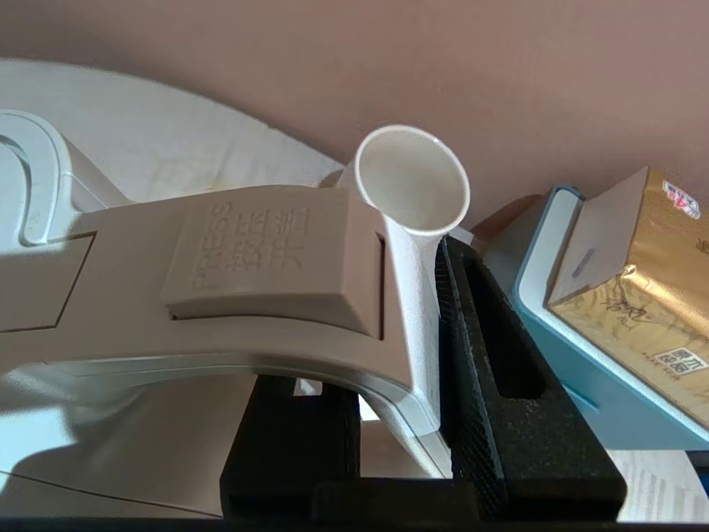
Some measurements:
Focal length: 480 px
Is the spot at pixel [263, 168] nearer to the camera than the blue holder located at [545, 325], or the other way round?

blue holder located at [545, 325]

Guess how far the spot at pixel [77, 347] is from the lens. (Unit: mm)

63

What's the z-distance of the spot at pixel [693, 437] from the camera in mm?

291

depth check: the spot at pixel [17, 32] beyond the spot at pixel [549, 83]? True or false?

True

How far is the spot at pixel [263, 168] away from the blue holder located at [545, 325] in mm?

227

How far does the camera sit from the spot at pixel [146, 193] in mm?

319

